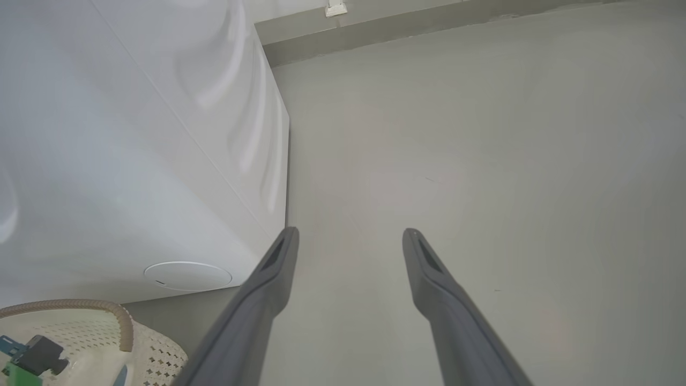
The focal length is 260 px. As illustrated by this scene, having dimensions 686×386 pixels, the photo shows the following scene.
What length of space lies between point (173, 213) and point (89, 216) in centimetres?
7.8

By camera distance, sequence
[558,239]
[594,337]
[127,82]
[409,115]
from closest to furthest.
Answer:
[127,82] → [594,337] → [558,239] → [409,115]

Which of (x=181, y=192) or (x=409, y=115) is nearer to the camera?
(x=181, y=192)

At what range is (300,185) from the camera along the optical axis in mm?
566

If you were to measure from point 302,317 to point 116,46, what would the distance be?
0.365 metres

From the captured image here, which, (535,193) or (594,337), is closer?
(594,337)

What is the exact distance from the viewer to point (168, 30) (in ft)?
0.778

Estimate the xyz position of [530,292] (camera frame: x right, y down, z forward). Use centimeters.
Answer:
(25.3, 10.8, 35.1)

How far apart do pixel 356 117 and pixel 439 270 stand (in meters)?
0.639

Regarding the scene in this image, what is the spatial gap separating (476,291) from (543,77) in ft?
1.921

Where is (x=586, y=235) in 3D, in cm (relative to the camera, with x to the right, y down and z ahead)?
(36.2, 3.2, 38.1)

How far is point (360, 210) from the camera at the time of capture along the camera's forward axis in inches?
19.49

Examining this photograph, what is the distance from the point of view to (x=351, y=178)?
0.550 meters

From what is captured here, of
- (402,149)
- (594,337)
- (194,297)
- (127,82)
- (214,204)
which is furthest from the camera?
(402,149)

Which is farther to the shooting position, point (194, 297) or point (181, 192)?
point (194, 297)

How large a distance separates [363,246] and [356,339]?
0.146 metres

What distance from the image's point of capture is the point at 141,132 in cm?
19.0

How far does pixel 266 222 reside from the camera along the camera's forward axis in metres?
0.405

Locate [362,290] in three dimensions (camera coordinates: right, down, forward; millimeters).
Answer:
(28, 118, 404)

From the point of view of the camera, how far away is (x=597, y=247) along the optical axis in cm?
36.7

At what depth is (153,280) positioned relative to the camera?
1.191ft

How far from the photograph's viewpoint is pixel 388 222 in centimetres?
46.8

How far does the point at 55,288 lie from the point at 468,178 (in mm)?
680
